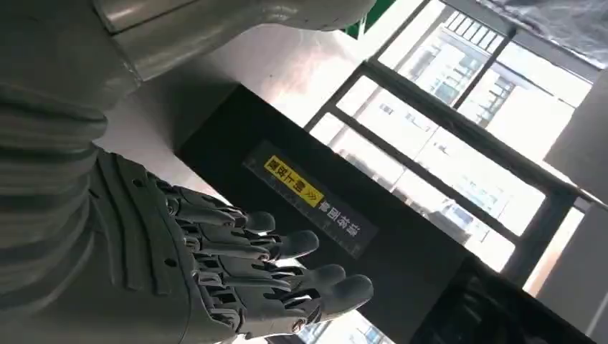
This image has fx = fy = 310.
Could you estimate how far the spot at pixel (510, 309) is from the camera? Tell me briefly.
Answer: 37 cm from the camera.
What's the spatial distance between the spot at pixel (252, 199) and the spot at pixel (303, 164)? Tell me briefly.
Answer: My estimate is 9 cm.
distance camera the spot at pixel (361, 185)
Tell me briefly.
Answer: It's roughly 43 cm from the lens.
distance from the spot at pixel (259, 173) to the spot at pixel (485, 284)? Tell me briefly.
Answer: About 32 cm, straight-line.
Estimate depth: the spot at pixel (508, 292). Tell me briefly.
Answer: Approximately 37 cm.
How much is the distance from the spot at pixel (508, 292) to the spot at pixel (510, 309)? Tell me briefly.
Answer: About 2 cm apart.
